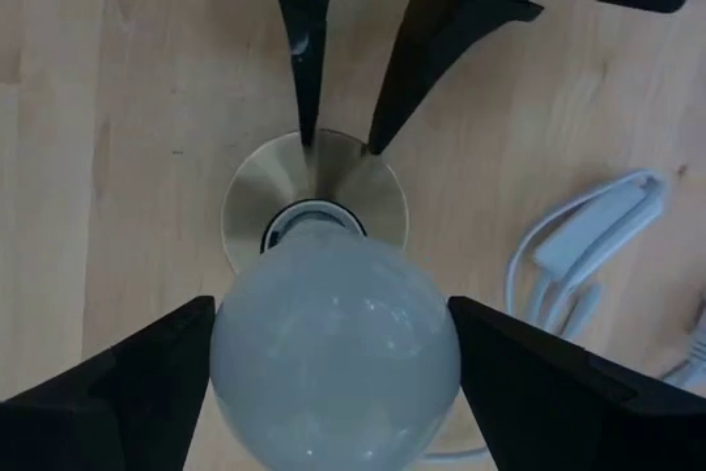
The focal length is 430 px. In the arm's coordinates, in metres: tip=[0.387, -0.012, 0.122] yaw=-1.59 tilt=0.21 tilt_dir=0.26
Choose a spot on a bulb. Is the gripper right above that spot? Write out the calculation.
Bulb: pixel (335, 359)
Going straight down, the gripper lands at: (332, 311)
Gap right in the image ≈ 0.000 m
Gap up in the image ≈ -0.002 m
Image right, in the arm's axes = (cos(yaw), sin(yaw)) = (cos(-1.59), sin(-1.59)) = (-0.019, -1.000)
Image up, in the arm's axes = (-sin(yaw), cos(yaw)) = (1.000, -0.019)
Move = gap right × image right + gap up × image up = 0.000 × (-0.019, -1.000) + (-0.002) × (1.000, -0.019) = (-0.002, 0.000) m
Target = tip + move = (0.387, -0.012) + (-0.002, 0.000) = (0.385, -0.012) m
Length of the move = √((-0.002)² + 0.000²) = 0.002 m
Lined up (within 0.02 m)? 0.002 < 0.02, so yes
